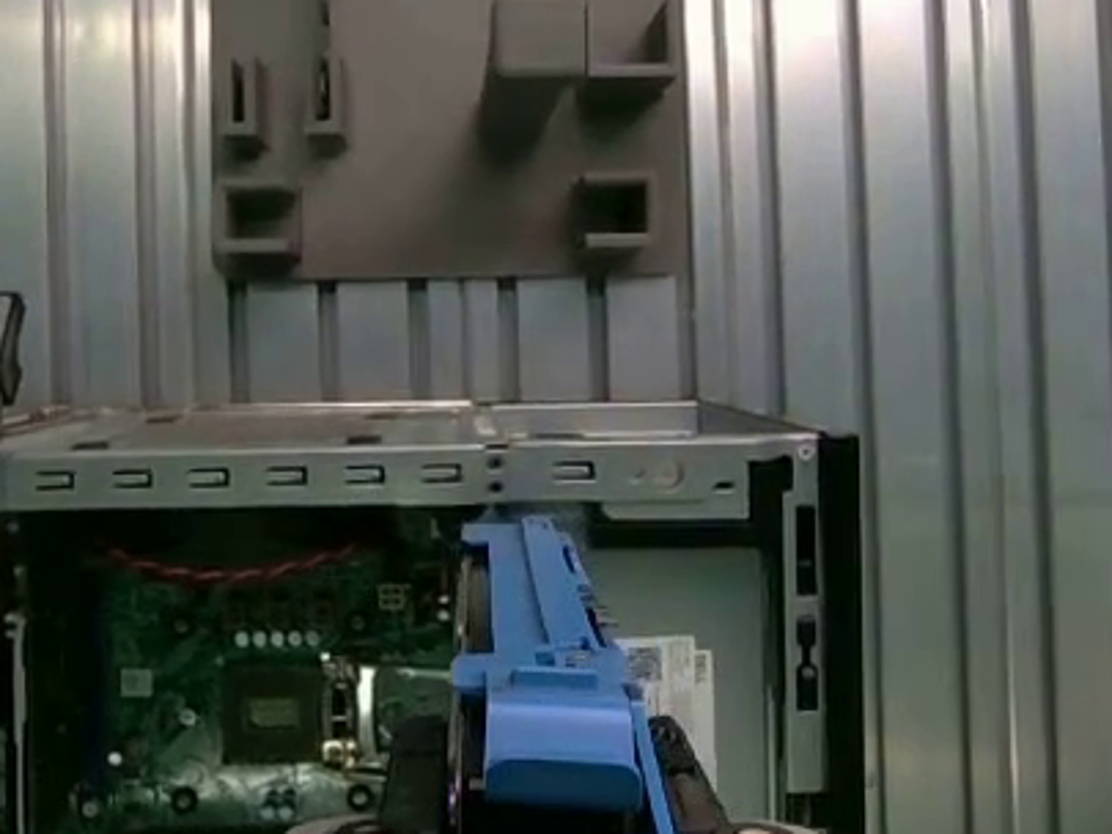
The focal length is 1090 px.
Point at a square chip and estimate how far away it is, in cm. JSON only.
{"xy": [270, 703], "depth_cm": 45.7}
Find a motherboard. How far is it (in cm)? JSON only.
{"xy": [130, 681], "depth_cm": 45.7}
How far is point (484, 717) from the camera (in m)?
0.137
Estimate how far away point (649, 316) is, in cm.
48.3
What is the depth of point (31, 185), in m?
0.477
